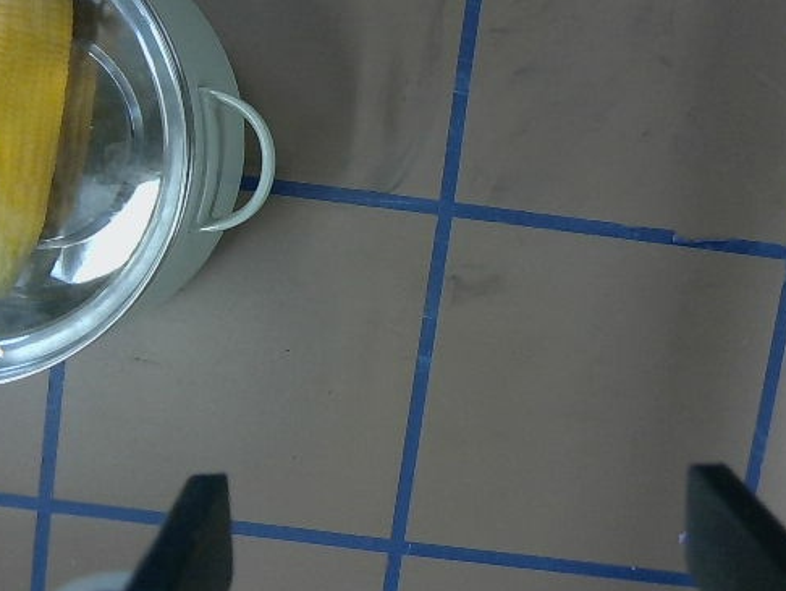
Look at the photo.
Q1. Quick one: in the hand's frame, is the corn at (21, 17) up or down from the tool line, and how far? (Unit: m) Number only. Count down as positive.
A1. -0.14

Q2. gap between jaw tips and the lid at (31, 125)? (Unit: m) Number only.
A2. 0.32

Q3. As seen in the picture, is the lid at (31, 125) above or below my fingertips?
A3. above

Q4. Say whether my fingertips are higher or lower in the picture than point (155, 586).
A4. higher

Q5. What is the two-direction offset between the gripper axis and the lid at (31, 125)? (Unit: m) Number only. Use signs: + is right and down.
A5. [-0.20, -0.08]

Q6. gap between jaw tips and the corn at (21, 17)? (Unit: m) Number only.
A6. 0.34

